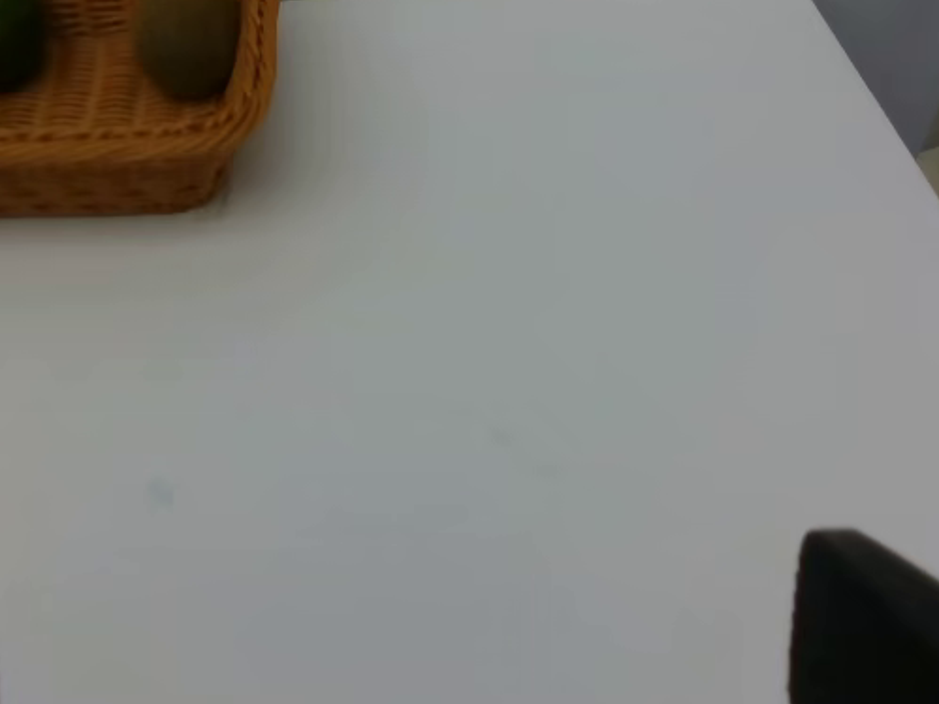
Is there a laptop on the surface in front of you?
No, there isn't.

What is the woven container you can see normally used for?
It is normally used for holding or carrying things such as fruit or bread.

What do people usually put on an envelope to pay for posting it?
A postage stamp.

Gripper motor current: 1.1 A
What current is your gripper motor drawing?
1.1 A

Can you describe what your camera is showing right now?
I see a mostly empty, pale grey-white tabletop. A brown woven basket holding rounded greenish items is partly visible at the top left. A dark, blurry shape, probably part of my gripper, is at the bottom right.

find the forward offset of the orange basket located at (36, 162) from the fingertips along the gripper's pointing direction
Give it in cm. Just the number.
37.3

